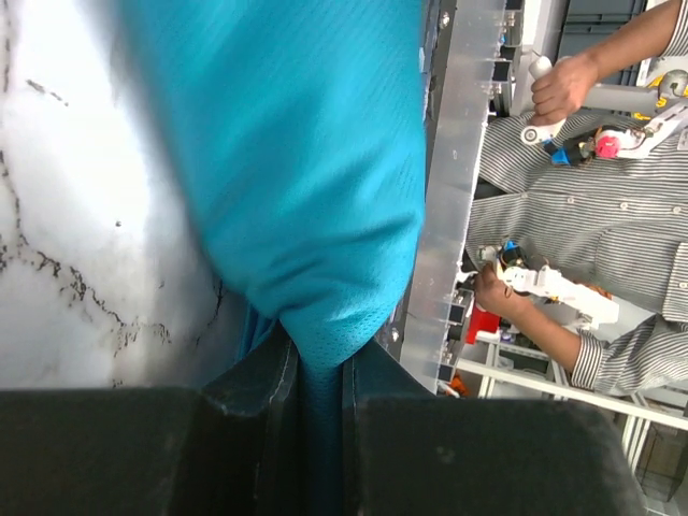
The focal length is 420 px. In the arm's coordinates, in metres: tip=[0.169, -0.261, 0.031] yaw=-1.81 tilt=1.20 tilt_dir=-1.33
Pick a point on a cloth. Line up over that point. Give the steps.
Cloth: at (312, 194)
Where the gripper would land: (277, 304)
Error right in the image ≈ -0.029 m (measured in the arm's xy plane; from this camera angle, the point appears right of the landing spot)
Error up in the image ≈ 0.053 m
Image right, in the arm's axes = (cos(yaw), sin(yaw)) = (cos(-1.81), sin(-1.81)) = (-0.237, -0.972)
Image up, in the arm's axes = (-sin(yaw), cos(yaw)) = (0.972, -0.237)
Move = error right × image right + error up × image up = -0.029 × (-0.237, -0.972) + 0.053 × (0.972, -0.237) = (0.058, 0.016) m
New position = tip + move = (0.169, -0.261) + (0.058, 0.016) = (0.227, -0.245) m
Distance to move = √(0.058² + 0.016²) = 0.060 m
Lined up before the move (within 0.02 m)? 0.060 ≥ 0.02, so no
